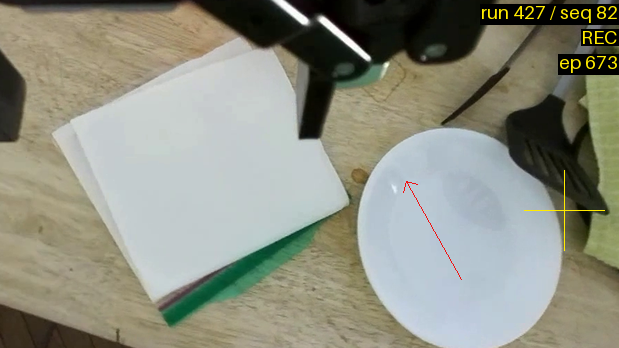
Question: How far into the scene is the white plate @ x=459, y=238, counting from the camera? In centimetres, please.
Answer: Its depth is about 41.5 centimeters.

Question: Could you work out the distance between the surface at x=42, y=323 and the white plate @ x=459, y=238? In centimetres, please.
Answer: Estimated: 107.6 centimeters.

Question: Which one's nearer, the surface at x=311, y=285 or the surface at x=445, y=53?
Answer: The surface at x=445, y=53, it seems.

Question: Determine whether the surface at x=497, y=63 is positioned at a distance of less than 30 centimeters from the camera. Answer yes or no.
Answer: no

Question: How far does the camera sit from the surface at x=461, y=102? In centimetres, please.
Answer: About 45.0 centimeters from the camera.

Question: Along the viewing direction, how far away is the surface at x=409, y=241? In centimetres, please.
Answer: That's 40.2 centimeters.

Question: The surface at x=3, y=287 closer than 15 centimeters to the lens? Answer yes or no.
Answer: no

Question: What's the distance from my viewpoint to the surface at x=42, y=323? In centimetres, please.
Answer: It's roughly 113.4 centimeters from the lens.

